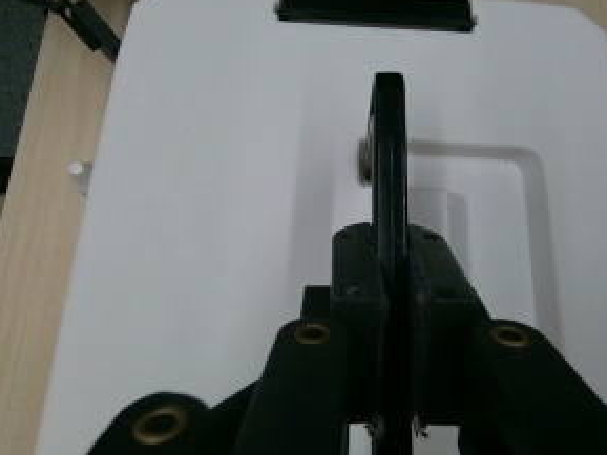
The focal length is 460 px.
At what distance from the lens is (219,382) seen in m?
0.122

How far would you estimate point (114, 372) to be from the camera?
125 millimetres

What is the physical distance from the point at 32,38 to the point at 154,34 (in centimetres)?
116.6

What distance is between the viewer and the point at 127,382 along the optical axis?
0.123 meters

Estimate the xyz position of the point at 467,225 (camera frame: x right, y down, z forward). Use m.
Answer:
(0.057, -0.001, 0.154)

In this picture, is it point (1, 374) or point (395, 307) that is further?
point (1, 374)

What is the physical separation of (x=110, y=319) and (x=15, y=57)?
3.909 ft

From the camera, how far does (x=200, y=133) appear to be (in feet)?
0.527

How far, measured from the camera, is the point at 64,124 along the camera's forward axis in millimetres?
318

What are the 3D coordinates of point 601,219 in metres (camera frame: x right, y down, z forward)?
(0.103, -0.003, 0.150)

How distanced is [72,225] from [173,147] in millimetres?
174

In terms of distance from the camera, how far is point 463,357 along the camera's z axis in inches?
2.86

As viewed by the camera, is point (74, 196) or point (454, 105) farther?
point (74, 196)

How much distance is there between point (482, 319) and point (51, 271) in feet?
0.940

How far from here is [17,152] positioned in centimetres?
31.5

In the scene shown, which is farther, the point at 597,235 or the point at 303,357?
the point at 597,235

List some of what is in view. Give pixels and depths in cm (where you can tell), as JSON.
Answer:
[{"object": "lid", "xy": [208, 185], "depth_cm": 15.6}, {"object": "black carry handle", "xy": [377, 9]}]

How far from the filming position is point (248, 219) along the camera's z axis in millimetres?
146
